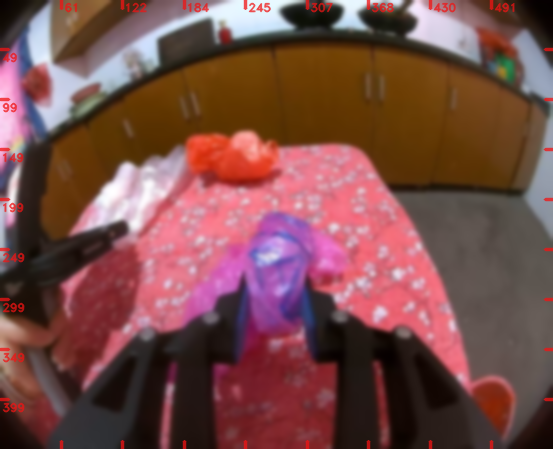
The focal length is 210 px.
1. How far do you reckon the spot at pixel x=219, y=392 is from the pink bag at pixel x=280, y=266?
approx. 3.7 inches
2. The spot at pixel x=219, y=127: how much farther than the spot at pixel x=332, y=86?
approx. 6.3 inches
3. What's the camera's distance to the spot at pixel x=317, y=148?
approx. 12.4 inches
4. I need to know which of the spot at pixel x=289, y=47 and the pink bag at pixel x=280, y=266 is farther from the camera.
the spot at pixel x=289, y=47
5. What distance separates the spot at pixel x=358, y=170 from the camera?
approx. 10.1 inches
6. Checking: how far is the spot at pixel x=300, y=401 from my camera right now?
approx. 3.6 inches
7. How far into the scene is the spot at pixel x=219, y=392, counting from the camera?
approx. 3.9 inches
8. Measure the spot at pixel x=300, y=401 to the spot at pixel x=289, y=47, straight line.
approx. 35.2 inches
